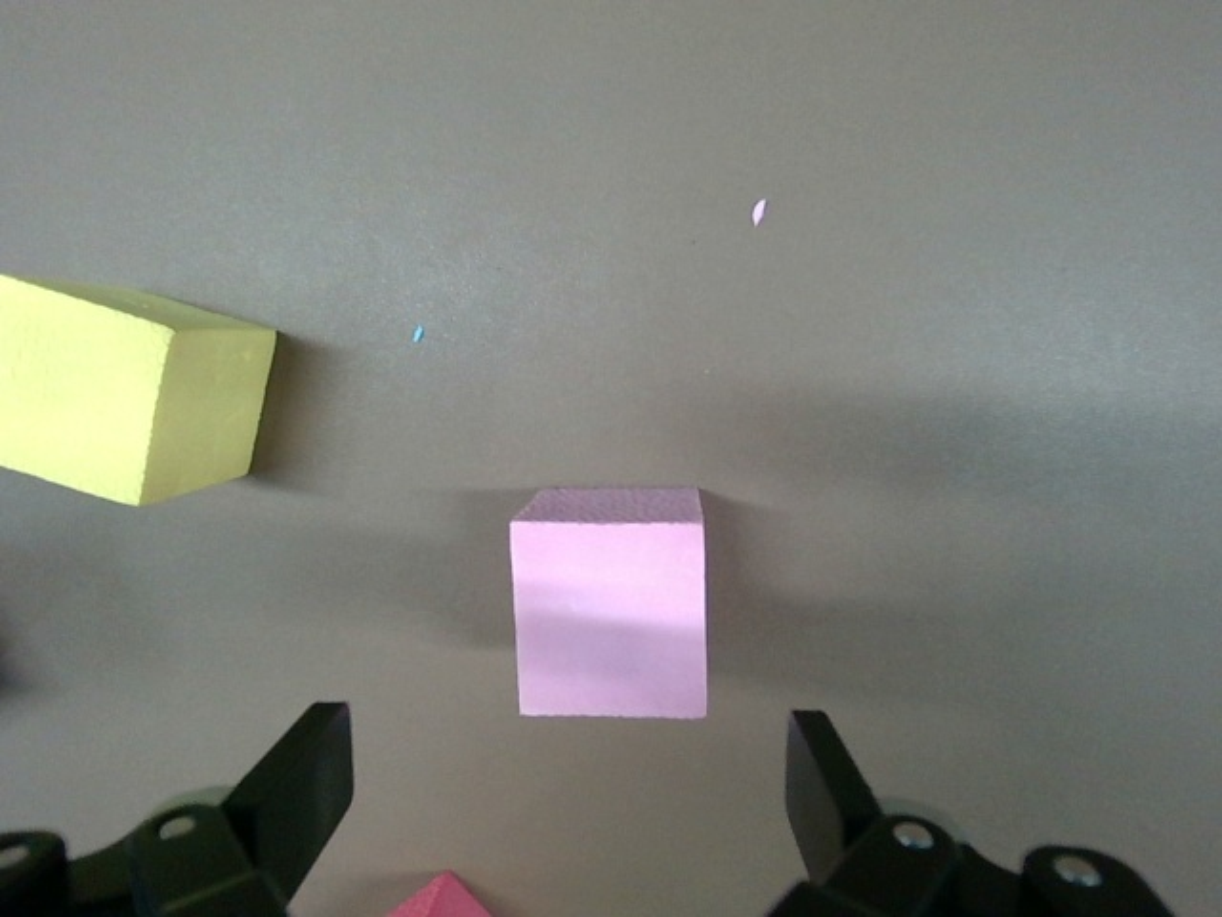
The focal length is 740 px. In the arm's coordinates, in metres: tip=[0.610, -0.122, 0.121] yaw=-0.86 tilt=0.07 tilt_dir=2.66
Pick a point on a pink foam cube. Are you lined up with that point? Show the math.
Pink foam cube: at (611, 602)
Going straight down, the gripper lands at: (597, 641)
Error right in the picture ≈ 0.005 m
Error up in the picture ≈ 0.013 m
Picture right, in the arm's axes = (cos(yaw), sin(yaw)) = (cos(-0.86), sin(-0.86)) = (0.652, -0.758)
Picture up, in the arm's axes = (-sin(yaw), cos(yaw)) = (0.758, 0.652)
Move = error right · picture right + error up · picture up = 0.005 · (0.652, -0.758) + 0.013 · (0.758, 0.652) = (0.013, 0.005) m
New position = tip + move = (0.610, -0.122) + (0.013, 0.005) = (0.623, -0.117) m
Length of the move = √(0.013² + 0.005²) = 0.014 m
Lined up (within 0.02 m)? 0.014 < 0.02, so yes
